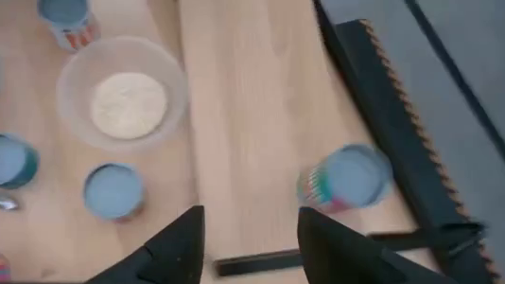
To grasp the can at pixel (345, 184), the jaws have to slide right.
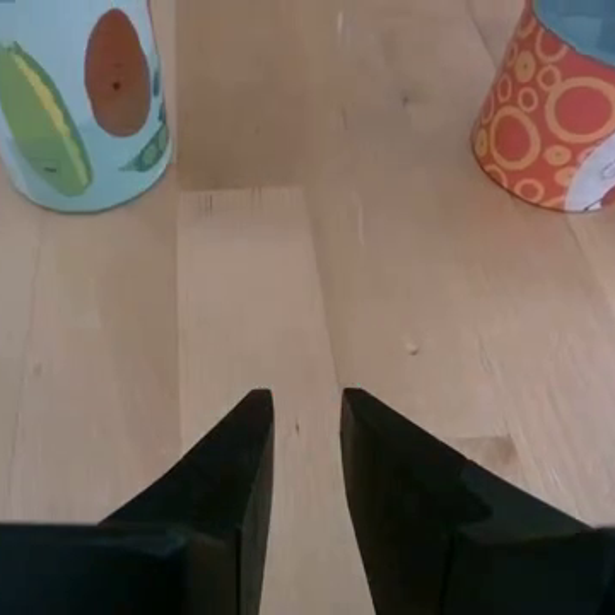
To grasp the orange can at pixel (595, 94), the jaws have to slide right.
